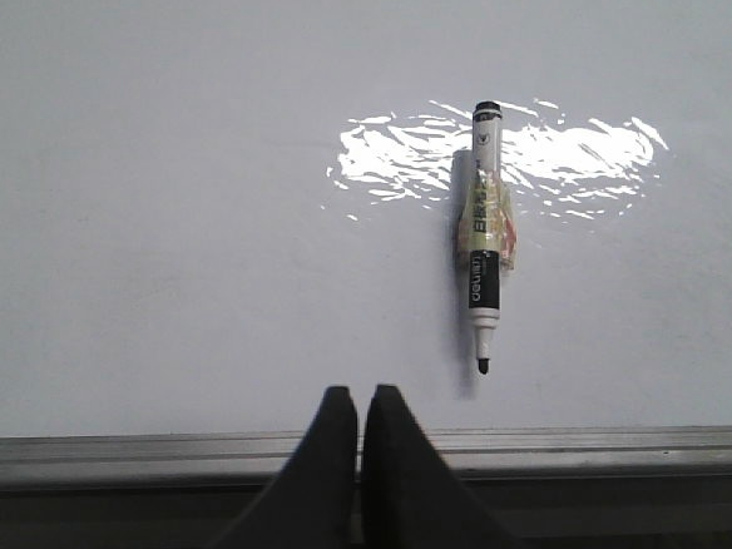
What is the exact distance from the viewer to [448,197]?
1.085 ft

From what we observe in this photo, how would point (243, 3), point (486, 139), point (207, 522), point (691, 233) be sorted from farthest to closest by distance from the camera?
point (243, 3) → point (691, 233) → point (486, 139) → point (207, 522)

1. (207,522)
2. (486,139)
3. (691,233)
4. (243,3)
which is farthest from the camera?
(243,3)

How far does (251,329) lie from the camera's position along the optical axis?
29.8 centimetres

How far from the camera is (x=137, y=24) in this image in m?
0.347

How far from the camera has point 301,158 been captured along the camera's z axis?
0.330 m

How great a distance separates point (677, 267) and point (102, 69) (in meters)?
0.327

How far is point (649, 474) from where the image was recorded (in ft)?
0.968

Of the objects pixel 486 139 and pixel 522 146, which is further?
pixel 522 146

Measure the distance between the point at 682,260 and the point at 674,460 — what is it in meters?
0.104

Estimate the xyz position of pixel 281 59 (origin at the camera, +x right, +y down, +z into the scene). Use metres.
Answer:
(-0.048, -0.123, 0.349)

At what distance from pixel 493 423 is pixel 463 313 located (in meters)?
0.054

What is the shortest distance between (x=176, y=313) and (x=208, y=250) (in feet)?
0.116

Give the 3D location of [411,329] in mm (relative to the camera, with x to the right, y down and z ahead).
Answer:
(23, 27, 306)

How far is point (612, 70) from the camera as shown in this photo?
0.368 m

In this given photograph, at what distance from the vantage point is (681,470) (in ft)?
0.966

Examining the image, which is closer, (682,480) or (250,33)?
(682,480)

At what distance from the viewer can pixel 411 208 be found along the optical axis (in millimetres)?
327

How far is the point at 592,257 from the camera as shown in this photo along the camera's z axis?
328 millimetres

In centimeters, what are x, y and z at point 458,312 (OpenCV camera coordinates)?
(4.6, 1.9, 31.1)

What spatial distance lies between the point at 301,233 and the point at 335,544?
255 millimetres

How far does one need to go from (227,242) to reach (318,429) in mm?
228
